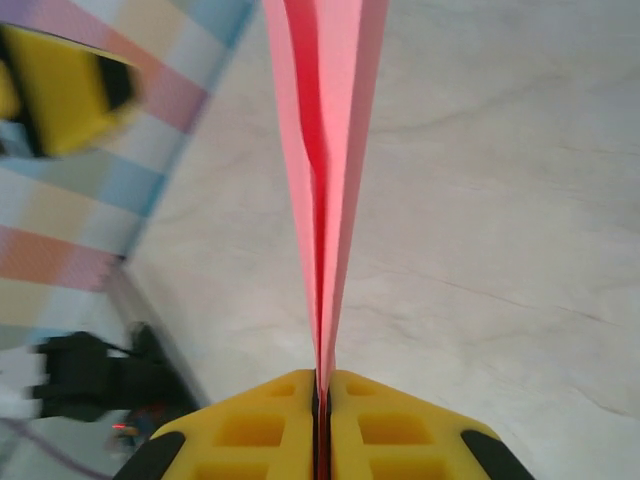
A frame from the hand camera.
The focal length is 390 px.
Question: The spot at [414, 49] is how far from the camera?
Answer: Approx. 40.5 centimetres

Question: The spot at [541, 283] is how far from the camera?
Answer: Approx. 27.1 centimetres

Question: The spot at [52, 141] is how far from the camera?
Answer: Approx. 19.1 centimetres

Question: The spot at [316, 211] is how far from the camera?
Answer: Approx. 7.4 centimetres

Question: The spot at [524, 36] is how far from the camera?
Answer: Approx. 33.1 centimetres

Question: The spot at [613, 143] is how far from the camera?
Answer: Approx. 26.6 centimetres

